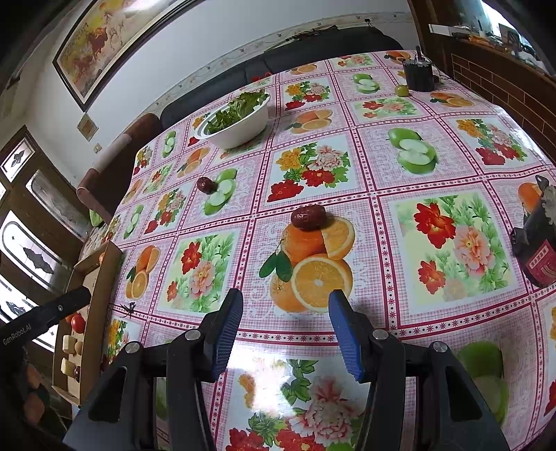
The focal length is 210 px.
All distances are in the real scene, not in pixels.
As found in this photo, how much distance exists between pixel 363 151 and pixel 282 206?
0.370 ft

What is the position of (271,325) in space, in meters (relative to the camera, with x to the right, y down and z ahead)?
(-0.009, 0.064, 0.149)

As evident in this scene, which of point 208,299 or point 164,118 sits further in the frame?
point 164,118

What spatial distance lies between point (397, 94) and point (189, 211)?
389mm

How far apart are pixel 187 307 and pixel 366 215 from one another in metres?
0.188

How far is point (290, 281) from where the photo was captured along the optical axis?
16.5cm

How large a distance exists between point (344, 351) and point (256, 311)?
9.2cm

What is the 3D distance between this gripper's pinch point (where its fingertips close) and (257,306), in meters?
0.044

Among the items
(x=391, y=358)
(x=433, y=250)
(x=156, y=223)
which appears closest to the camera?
(x=391, y=358)

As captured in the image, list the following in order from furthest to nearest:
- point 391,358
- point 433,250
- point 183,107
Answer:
1. point 183,107
2. point 433,250
3. point 391,358

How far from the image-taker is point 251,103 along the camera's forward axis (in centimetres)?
29.7

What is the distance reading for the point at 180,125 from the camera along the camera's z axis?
47.0cm

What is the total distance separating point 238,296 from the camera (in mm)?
111

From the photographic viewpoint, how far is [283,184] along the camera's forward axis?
0.235 metres

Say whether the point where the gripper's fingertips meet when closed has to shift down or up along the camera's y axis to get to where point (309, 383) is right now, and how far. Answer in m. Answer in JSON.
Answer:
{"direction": "down", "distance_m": 0.056}

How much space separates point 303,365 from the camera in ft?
0.404

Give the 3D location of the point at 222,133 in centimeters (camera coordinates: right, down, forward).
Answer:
(-9.2, -16.0, 28.7)

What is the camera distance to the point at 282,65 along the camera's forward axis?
1.005 metres

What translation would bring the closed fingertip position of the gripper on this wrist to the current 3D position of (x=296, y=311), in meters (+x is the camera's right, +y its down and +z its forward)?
(0.008, 0.016, 0.019)

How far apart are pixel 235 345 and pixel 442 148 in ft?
0.919

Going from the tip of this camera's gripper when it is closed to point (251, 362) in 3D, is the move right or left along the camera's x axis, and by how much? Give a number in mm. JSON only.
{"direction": "left", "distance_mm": 25}

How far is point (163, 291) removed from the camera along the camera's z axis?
0.216 meters

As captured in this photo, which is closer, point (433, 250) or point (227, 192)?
point (433, 250)

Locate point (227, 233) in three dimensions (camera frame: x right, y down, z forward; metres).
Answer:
(-0.061, -0.006, 0.226)

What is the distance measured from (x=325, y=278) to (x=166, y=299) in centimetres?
17.5

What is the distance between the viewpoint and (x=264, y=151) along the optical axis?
0.292 metres

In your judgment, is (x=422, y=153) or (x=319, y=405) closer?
(x=319, y=405)
